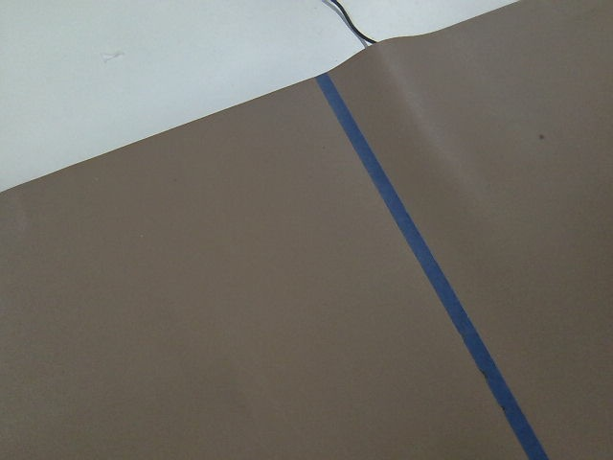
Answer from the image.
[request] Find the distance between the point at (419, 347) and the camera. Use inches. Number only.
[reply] 10.6
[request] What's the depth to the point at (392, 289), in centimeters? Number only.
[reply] 28.2
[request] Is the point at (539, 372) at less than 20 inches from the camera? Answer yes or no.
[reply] yes
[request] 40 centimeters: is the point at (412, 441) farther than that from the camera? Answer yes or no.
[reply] no
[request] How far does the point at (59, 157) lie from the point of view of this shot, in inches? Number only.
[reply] 17.2
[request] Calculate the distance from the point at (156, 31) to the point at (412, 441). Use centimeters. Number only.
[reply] 47.8
